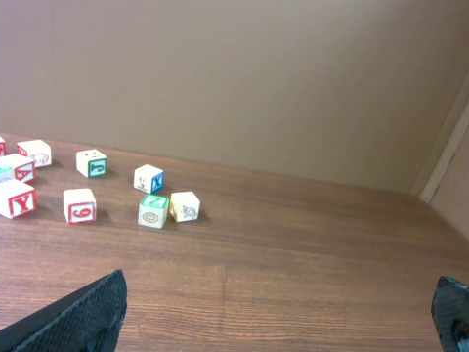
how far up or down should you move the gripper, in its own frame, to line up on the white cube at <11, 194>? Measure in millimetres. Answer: Move 94mm down.
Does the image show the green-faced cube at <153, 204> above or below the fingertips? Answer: The green-faced cube at <153, 204> appears above the fingertips in the image.
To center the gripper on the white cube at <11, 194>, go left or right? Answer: I'm going with left.
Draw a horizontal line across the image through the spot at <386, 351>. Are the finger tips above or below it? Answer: The finger tips appear above the spot at <386, 351> in the image.
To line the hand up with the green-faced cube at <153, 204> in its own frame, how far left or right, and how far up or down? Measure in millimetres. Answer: You'd move 162mm to the left and 130mm down.
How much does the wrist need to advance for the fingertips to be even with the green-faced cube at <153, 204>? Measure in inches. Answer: 10.9in along the approach axis.
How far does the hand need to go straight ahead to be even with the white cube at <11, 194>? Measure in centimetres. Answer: Estimated 23.6cm.
